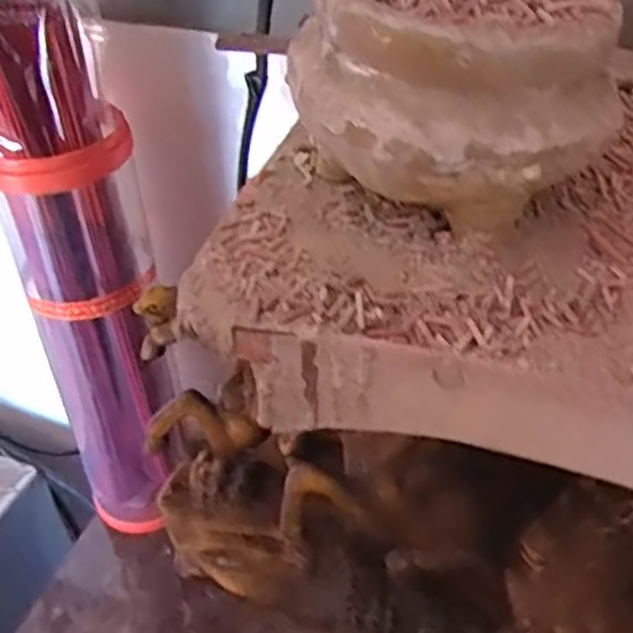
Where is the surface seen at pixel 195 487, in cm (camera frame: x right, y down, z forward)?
(-6.6, 9.4, 43.5)

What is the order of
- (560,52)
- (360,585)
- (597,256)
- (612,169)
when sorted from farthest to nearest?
(360,585) → (612,169) → (597,256) → (560,52)

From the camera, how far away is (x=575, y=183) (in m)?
0.251

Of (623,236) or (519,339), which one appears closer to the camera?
(519,339)

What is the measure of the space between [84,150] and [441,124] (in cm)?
26.5

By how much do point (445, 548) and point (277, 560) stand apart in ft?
0.388

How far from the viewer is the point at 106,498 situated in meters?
0.620

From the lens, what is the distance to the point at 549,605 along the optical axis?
0.996 feet

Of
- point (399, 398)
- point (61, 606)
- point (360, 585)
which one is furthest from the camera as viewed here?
point (61, 606)

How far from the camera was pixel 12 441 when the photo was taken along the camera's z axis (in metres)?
0.737

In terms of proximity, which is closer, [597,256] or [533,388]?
[533,388]

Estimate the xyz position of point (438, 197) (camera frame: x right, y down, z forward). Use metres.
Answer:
(0.033, -0.033, 0.201)

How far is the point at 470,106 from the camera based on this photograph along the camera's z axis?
0.605 feet

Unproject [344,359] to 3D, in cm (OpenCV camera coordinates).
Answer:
(0.7, 1.1, 19.6)

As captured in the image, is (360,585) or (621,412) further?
(360,585)

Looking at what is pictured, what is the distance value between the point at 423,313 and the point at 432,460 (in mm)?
120

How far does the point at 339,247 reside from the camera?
0.742ft

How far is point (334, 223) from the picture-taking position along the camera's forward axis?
0.232m

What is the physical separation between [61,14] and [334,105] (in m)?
0.222

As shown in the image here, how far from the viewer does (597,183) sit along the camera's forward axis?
0.252m

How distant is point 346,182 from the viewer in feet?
0.805

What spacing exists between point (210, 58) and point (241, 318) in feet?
0.929

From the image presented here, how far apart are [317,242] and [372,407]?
5.3 centimetres
